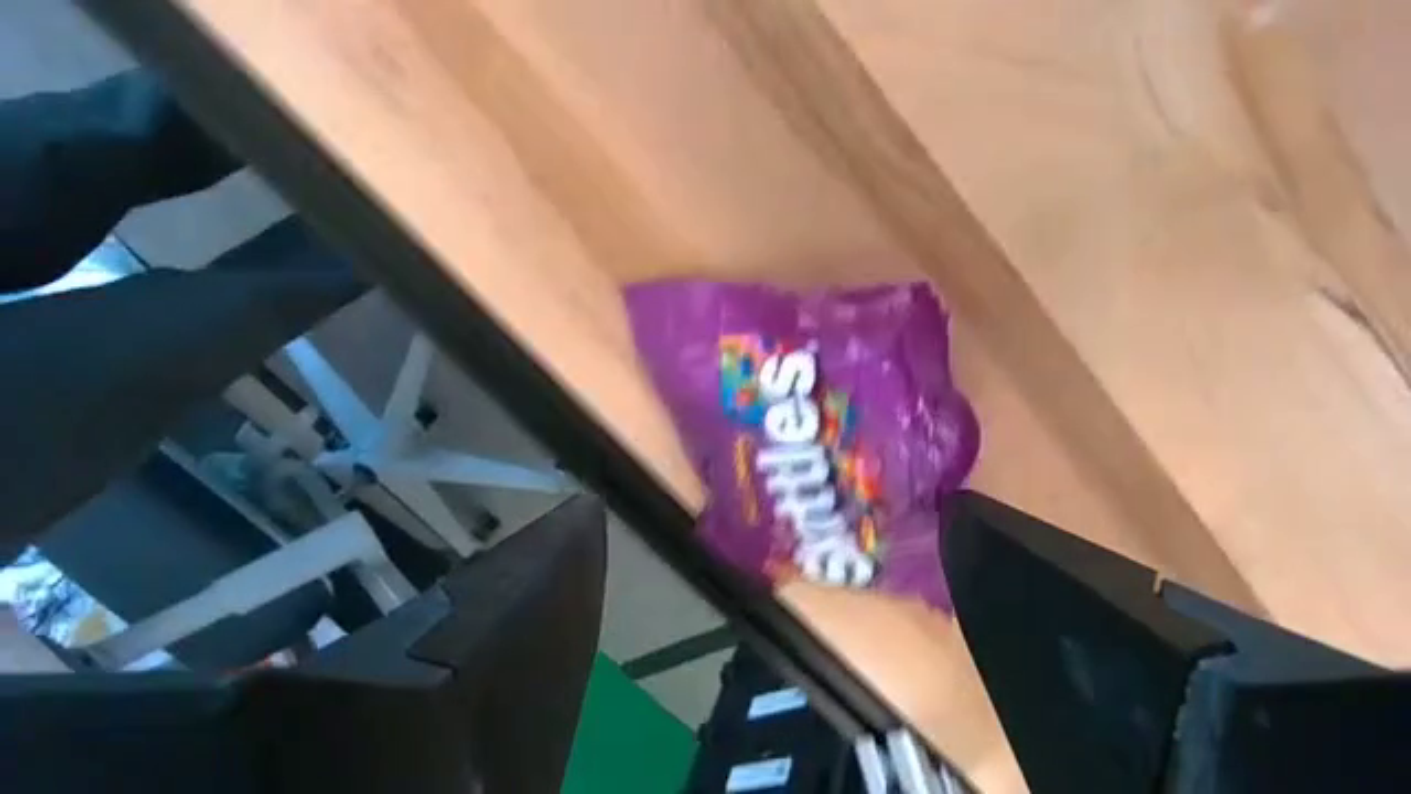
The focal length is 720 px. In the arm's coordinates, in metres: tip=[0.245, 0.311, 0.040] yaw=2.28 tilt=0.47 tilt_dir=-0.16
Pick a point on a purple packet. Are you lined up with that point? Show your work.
Purple packet: at (827, 451)
Where the gripper would land: (837, 405)
Error right in the picture: about -0.001 m
Error up in the picture: about -0.010 m
Picture right, in the arm's axes = (cos(yaw), sin(yaw)) = (cos(2.28), sin(2.28)) = (-0.651, 0.759)
Picture up, in the arm's axes = (-sin(yaw), cos(yaw)) = (-0.759, -0.651)
Move = error right * picture right + error up * picture up = -0.001 * (-0.651, 0.759) + (-0.010) * (-0.759, -0.651) = (0.008, 0.006) m
Goal = tip + move = (0.245, 0.311) + (0.008, 0.006) = (0.253, 0.317) m
Distance to move = sqrt(0.008^2 + 0.006^2) = 0.010 m
Lined up (within 0.02 m)? 0.010 < 0.02, so yes
